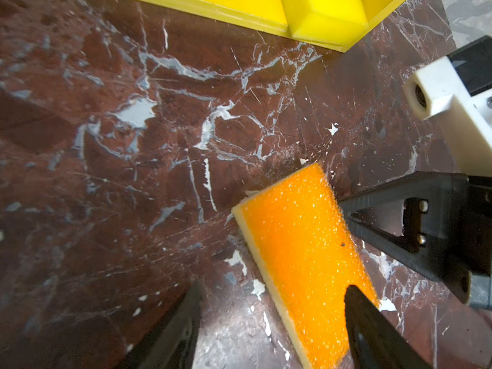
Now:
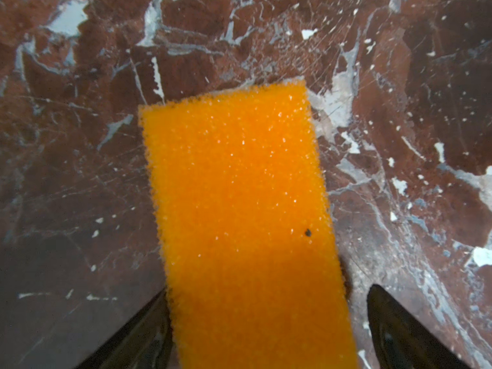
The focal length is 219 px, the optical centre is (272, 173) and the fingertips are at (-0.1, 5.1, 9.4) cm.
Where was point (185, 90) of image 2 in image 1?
[227, 187]
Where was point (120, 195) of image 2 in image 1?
[166, 272]
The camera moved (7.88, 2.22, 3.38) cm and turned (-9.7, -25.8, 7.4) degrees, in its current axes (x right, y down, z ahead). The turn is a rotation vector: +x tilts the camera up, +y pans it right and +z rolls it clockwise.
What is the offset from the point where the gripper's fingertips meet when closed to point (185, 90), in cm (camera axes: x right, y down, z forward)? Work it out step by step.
Same point in image 1: (227, 187)
Lens distortion: small
With the camera's turn undone = (227, 187) rotated by (9.7, 25.8, -7.4) degrees = (327, 148)
Disparity in x = 327 − 185 = 142 px
Pixels from centre = 327 − 272 = 55 px
Depth = (focal length × move right − pixels from centre × move ahead) / disparity = (219 × 7.88 − 55 × 3.38) / 142 = (1725.72 − 185.9) / 142 = 1539.82 / 142 = 10.8 cm
Right of the camera ≈ -4.3 cm
Down from the camera ≈ -3.9 cm
Offset = (right, down, depth) − fingertips = (-4.3, -3.9, 10.8) − (-0.1, 5.1, 9.4) = (-4.2, -9.0, 1.4) cm
Would closing now pinch that exact spot? no
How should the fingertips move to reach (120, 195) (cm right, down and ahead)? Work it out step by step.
Same point in image 1: (166, 272)
Lens distortion: small
With the camera's turn undone = (166, 272) rotated by (9.7, 25.8, -7.4) degrees = (284, 228)
Disparity in x = 284 − 120 = 164 px
Pixels from centre = 284 − 272 = 12 px
Depth = (focal length × move right − pixels from centre × move ahead) / disparity = (219 × 7.88 − 12 × 3.38) / 164 = (1725.72 − 40.56) / 164 = 1685.16 / 164 = 10.3 cm
Right of the camera = (x − centre x) × depth / focal length = (120 − 272) × 10.3 / 219 = -7.1 cm
Down from the camera = (y − centre y) × depth / focal length = (195 − 173) × 10.3 / 219 = 1.0 cm
Offset = (right, down, depth) − fingertips = (-7.1, 1.0, 10.3) − (-0.1, 5.1, 9.4) = (-7.0, -4.1, 0.9) cm
Would closing now pinch that exact spot? no
